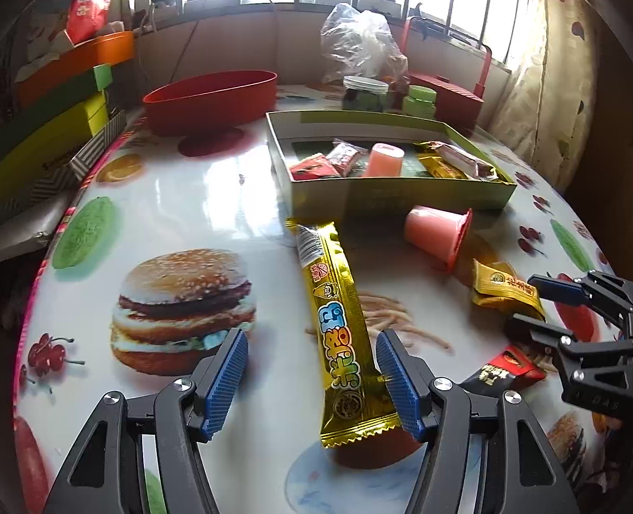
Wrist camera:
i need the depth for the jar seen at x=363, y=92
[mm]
I'd say 326 millimeters.

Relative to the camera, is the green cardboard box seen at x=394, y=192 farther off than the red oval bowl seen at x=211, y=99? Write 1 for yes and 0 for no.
0

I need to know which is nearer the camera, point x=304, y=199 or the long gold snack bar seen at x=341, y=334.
Should be the long gold snack bar seen at x=341, y=334.

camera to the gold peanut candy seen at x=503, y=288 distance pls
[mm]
Estimated at 138 millimeters.

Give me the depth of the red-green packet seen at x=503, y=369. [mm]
Looks like 102 millimeters.

